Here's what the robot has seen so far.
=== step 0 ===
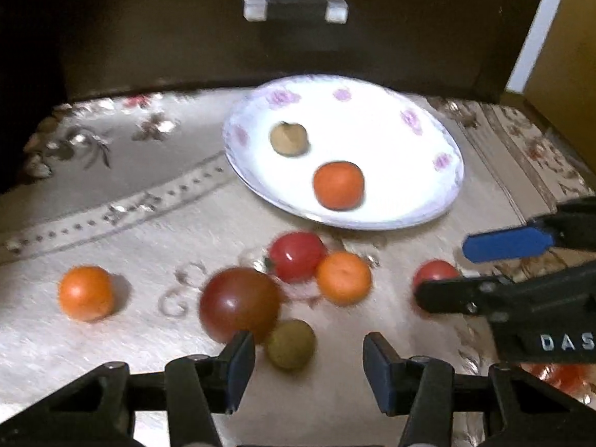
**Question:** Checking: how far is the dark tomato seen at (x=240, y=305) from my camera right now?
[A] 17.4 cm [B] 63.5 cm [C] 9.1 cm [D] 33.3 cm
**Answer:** A

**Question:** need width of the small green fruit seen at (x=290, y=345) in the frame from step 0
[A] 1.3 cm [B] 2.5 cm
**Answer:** B

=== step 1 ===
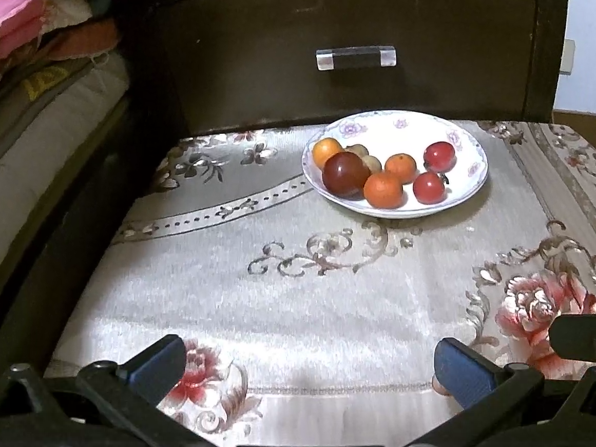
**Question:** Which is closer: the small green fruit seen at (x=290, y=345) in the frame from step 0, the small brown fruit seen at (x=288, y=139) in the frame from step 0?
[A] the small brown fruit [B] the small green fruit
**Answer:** B

